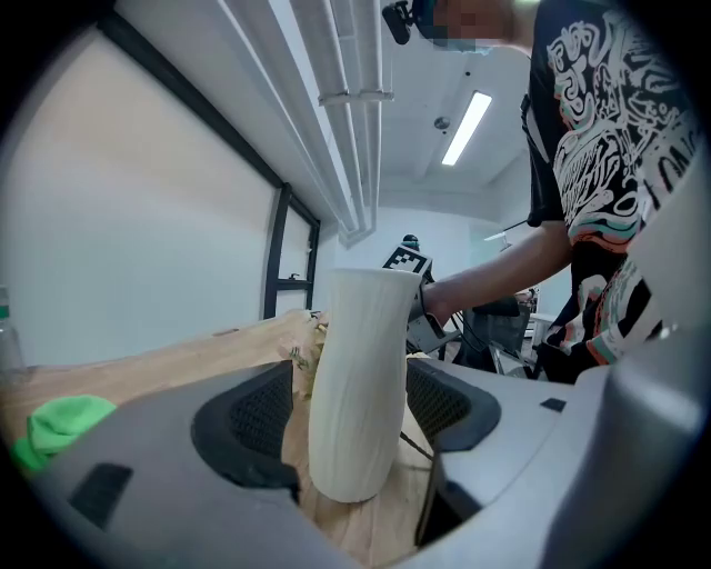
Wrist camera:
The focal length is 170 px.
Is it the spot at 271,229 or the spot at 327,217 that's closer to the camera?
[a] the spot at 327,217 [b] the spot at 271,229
b
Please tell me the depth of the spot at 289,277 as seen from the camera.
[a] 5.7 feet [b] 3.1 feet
a
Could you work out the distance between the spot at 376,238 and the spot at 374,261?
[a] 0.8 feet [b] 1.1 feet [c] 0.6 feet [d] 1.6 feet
d
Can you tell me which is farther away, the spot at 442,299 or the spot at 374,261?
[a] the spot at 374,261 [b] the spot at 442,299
a
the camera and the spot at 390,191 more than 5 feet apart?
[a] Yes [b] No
a
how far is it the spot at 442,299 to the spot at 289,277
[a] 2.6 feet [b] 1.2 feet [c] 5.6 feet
c
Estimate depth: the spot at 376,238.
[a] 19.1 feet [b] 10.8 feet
b
